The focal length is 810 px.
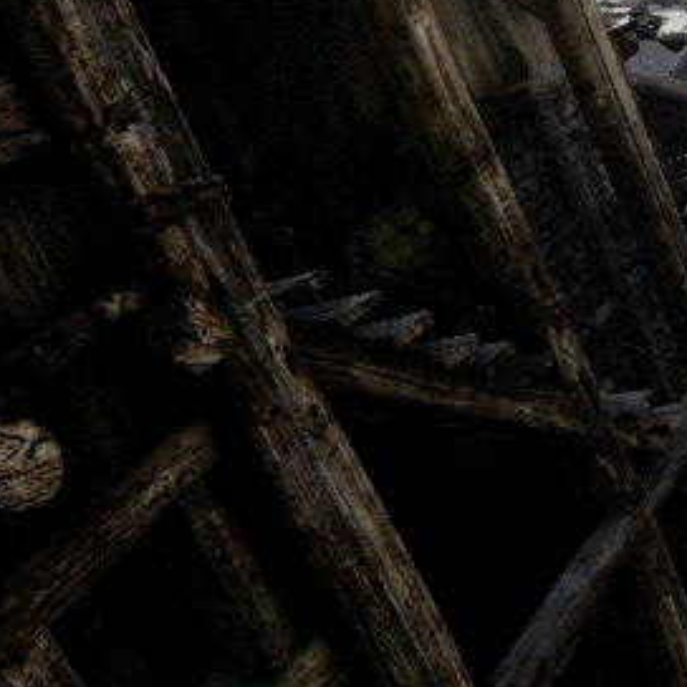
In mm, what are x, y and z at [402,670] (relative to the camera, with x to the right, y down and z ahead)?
(295, 1627, 4002)

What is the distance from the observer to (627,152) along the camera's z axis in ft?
22.3

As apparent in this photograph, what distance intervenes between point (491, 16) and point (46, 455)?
336 inches

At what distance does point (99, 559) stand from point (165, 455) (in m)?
0.50

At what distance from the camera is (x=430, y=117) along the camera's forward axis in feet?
16.7

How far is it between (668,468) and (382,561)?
10.5 feet

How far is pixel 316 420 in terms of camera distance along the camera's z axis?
385 cm

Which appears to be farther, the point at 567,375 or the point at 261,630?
the point at 567,375

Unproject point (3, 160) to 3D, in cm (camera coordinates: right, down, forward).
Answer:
(-134, -72, 321)

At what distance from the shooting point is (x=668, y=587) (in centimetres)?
589

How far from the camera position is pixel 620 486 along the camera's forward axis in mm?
5698

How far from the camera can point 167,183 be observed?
3.49 metres

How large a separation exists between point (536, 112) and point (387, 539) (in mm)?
7322

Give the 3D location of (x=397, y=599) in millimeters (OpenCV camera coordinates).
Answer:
(270, 1274, 4000)

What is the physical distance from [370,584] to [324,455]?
0.68 metres

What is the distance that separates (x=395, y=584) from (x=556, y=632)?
4.93ft

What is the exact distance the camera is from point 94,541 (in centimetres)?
319

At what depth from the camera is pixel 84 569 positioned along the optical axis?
10.3 ft

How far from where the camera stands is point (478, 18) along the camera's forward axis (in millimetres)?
9503
